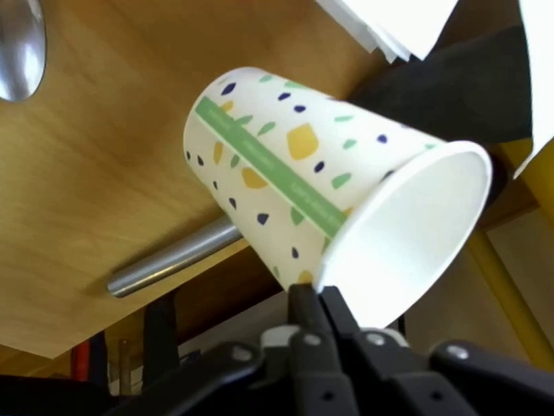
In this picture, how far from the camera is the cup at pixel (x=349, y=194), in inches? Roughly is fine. approx. 6 in
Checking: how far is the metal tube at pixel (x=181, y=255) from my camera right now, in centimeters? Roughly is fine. approx. 39 cm
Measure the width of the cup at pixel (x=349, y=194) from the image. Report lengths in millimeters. approx. 68 mm
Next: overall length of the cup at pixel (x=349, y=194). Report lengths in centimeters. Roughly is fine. approx. 12 cm
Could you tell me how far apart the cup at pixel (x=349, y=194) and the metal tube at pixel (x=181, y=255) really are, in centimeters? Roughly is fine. approx. 25 cm
